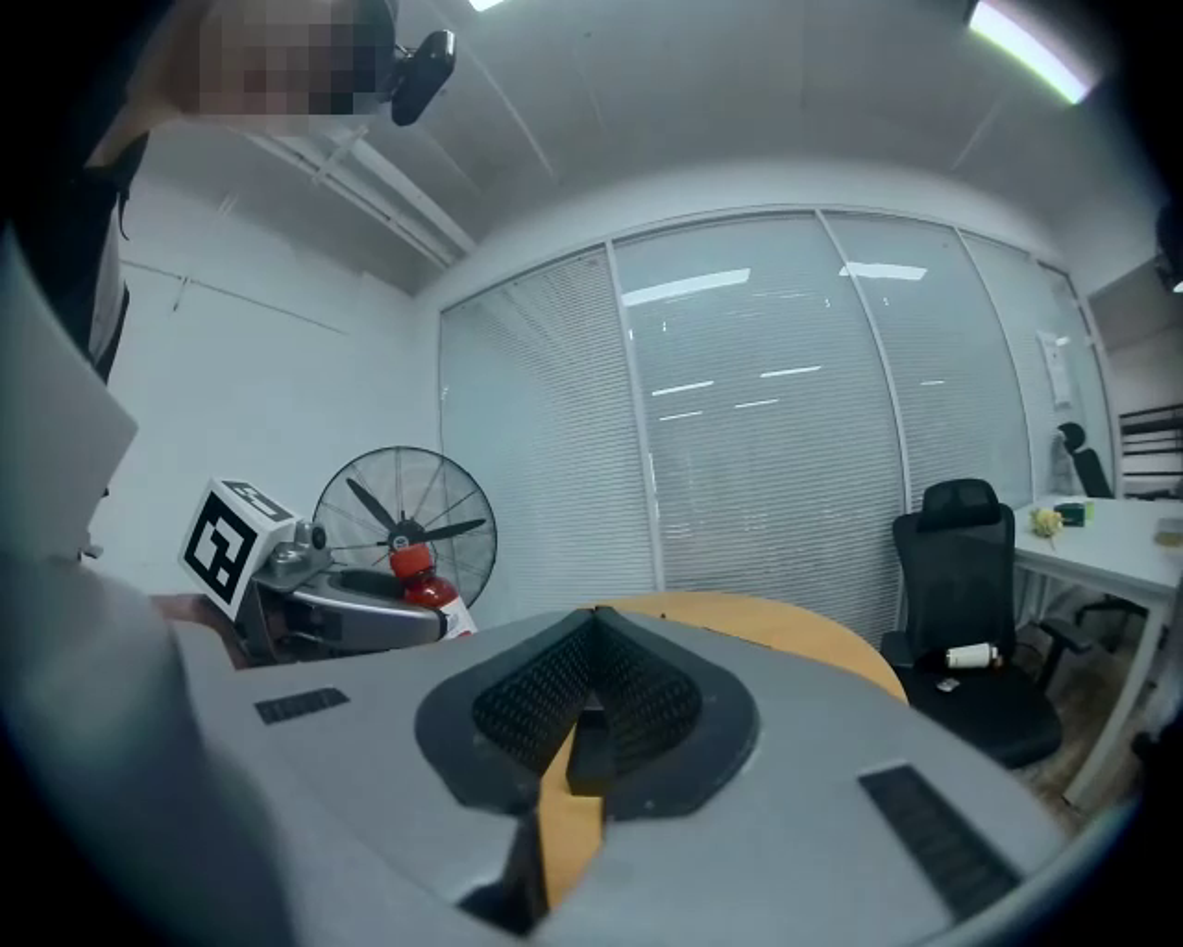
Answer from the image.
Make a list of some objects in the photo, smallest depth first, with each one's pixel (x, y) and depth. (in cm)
1. red bottle: [413, 565]; 17.2 cm
2. black metal fan: [385, 500]; 95.8 cm

